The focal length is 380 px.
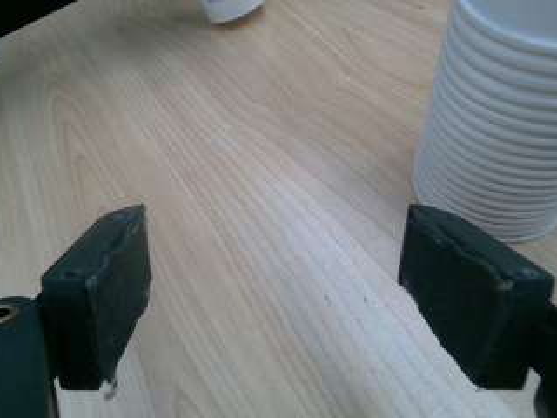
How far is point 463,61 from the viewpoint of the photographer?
0.14 meters

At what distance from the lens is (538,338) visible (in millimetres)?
71

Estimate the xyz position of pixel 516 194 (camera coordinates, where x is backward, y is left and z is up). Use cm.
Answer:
(-15.8, -9.3, 0.6)

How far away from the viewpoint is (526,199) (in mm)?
159

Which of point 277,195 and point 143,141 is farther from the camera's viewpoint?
point 143,141

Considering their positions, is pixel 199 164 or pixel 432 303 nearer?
pixel 432 303

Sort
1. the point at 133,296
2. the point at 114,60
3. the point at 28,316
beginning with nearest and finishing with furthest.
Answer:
the point at 28,316, the point at 133,296, the point at 114,60

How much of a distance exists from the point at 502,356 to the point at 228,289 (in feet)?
0.44

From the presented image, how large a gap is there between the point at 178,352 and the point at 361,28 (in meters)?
0.27

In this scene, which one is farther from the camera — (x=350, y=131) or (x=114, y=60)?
(x=114, y=60)

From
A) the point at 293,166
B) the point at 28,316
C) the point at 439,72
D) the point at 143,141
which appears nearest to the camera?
the point at 28,316

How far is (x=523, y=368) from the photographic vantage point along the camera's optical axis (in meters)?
0.07

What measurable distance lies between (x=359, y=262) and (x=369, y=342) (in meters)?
0.04

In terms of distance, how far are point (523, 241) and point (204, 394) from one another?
0.16m

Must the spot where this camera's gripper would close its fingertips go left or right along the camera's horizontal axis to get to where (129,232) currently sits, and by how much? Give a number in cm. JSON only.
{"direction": "left", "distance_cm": 3.3}

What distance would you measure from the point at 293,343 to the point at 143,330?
0.246 feet

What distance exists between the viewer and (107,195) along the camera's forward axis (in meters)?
0.24

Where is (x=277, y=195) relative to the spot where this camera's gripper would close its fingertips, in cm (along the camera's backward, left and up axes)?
(-10.7, 0.0, 1.4)

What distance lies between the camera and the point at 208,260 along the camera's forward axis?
0.20 meters

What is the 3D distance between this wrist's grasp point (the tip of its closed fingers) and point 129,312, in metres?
0.05

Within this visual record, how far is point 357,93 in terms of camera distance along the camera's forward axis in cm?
25.9

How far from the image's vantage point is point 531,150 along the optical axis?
0.14 meters

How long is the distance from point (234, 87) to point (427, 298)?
23.0 centimetres

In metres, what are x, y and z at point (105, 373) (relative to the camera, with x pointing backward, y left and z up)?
(-0.069, 0.033, -0.031)

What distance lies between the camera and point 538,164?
143 millimetres

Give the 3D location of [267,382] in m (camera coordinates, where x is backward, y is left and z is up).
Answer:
(-0.164, 0.005, -0.075)

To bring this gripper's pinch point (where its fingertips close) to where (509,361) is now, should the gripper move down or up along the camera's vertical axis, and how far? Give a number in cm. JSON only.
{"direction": "down", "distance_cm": 2.2}
